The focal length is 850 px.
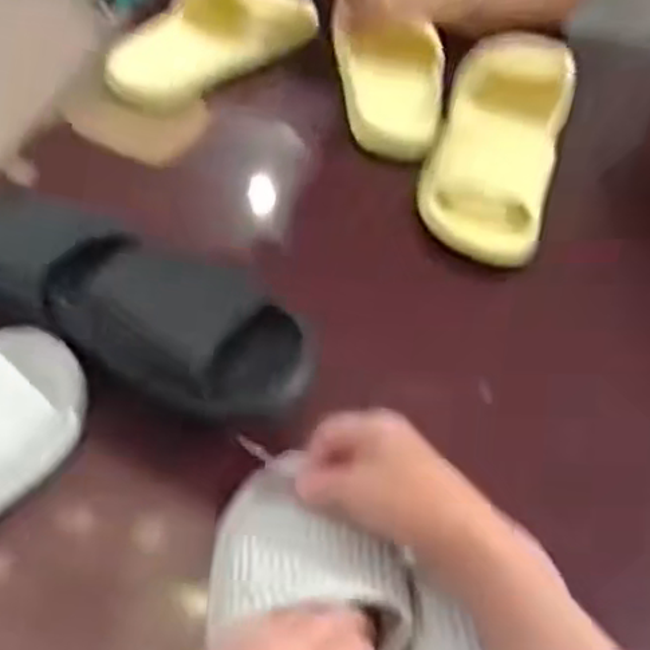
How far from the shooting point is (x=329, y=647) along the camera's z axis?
0.424 metres

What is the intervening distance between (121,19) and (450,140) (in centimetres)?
43.2

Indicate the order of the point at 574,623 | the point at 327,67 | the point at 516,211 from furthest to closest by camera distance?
1. the point at 327,67
2. the point at 516,211
3. the point at 574,623

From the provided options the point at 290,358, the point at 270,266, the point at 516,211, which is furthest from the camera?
the point at 516,211

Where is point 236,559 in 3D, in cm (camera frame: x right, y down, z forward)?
(-5.2, 13.8, 48.9)

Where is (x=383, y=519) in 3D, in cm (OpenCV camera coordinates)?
(3.1, 10.5, 45.6)

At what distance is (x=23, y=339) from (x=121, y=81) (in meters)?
0.356

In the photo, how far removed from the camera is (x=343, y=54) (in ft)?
2.929

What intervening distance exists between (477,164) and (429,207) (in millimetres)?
54

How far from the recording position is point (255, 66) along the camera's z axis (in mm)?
912

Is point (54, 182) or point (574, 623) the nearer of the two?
point (574, 623)

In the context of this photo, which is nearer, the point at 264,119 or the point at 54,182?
the point at 54,182

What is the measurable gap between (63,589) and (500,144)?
0.510m

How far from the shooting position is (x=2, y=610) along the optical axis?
54.3 centimetres

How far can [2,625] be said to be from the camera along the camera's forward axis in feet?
1.775

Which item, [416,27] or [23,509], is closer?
[23,509]

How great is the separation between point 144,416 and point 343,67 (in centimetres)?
46.5

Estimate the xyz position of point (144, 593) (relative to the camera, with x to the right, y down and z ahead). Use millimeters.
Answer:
(-124, 184, 563)

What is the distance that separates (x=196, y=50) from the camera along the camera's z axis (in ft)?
2.892

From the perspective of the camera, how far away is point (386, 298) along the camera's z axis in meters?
0.619

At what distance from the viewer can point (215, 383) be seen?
21.44 inches

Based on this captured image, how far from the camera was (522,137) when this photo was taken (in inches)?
29.94

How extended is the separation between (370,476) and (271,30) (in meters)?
0.608
